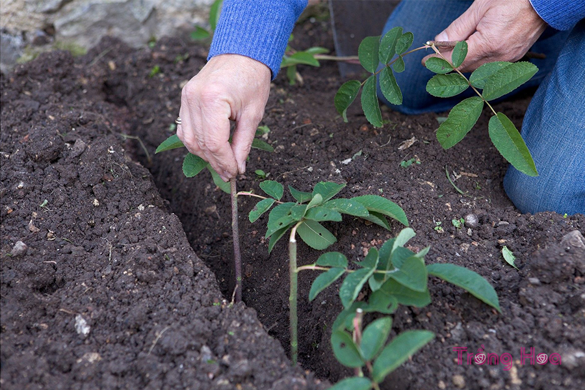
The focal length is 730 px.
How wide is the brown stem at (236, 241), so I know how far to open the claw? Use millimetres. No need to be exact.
6 millimetres.
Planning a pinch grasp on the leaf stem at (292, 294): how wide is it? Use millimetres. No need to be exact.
8 millimetres.
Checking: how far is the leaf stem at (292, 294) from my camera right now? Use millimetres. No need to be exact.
766 millimetres.
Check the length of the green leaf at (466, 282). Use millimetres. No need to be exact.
78 millimetres.
